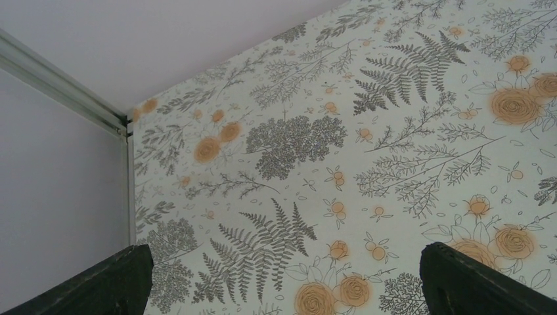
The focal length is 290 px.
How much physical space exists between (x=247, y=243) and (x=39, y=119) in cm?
32.5

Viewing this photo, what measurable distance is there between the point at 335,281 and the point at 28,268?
320 mm

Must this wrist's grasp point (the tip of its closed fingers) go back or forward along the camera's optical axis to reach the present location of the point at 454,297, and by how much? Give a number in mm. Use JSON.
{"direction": "back", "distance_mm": 18}

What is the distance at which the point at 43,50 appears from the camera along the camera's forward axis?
38.7cm

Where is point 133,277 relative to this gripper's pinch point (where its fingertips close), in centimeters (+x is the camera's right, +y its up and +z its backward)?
(-4.5, -0.2, 1.1)

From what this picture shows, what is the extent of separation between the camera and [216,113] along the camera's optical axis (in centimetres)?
42.1

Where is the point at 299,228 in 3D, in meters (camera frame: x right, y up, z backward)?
(0.022, -0.079, -0.311)

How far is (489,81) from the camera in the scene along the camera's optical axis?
0.314 m

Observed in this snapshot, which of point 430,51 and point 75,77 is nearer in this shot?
point 430,51

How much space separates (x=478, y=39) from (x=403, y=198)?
0.221 meters

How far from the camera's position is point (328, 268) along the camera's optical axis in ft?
0.937

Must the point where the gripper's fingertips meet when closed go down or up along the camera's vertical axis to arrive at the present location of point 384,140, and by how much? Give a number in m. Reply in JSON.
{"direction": "up", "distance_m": 0.053}

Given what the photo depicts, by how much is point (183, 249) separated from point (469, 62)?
0.408 m

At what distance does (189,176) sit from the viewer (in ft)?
1.274

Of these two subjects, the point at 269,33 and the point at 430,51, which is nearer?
the point at 430,51

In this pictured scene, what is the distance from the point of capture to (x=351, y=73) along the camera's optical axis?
14.84 inches

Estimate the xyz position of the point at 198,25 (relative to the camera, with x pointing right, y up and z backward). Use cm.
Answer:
(-12.1, 19.3, -41.7)

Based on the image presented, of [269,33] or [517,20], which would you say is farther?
[269,33]

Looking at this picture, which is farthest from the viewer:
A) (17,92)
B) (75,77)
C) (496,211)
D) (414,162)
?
(75,77)

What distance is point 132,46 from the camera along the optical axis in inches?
16.38

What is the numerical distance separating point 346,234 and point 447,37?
0.913 ft

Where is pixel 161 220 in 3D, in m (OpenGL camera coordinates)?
(-0.156, -0.084, -0.373)

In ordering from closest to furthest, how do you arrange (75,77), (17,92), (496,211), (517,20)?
(496,211) → (517,20) → (17,92) → (75,77)

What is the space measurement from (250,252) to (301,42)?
0.308m

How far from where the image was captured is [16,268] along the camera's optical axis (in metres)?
0.286

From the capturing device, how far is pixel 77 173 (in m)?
0.400

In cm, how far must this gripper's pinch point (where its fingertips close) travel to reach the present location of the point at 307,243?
21.7
